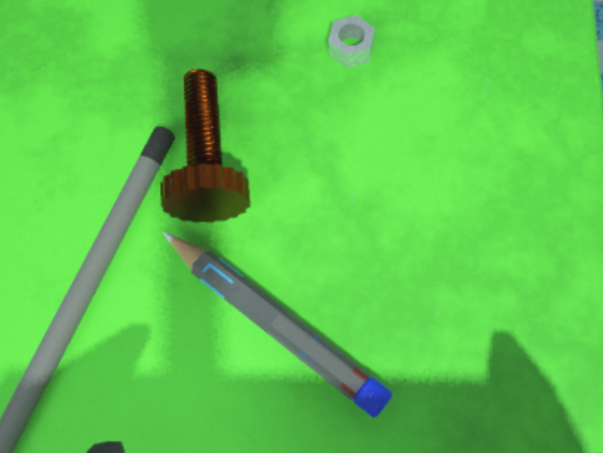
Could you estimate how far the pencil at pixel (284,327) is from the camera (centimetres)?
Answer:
19.2
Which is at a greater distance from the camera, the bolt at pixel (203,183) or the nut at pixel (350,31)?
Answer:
nut
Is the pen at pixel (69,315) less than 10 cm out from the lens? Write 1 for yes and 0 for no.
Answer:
0
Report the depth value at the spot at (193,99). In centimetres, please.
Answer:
21.3
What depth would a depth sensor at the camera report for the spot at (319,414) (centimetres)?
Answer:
19.0
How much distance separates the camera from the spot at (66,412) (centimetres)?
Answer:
19.7
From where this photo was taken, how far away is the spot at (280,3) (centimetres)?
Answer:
25.0
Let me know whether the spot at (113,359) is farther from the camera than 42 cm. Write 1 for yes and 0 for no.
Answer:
0
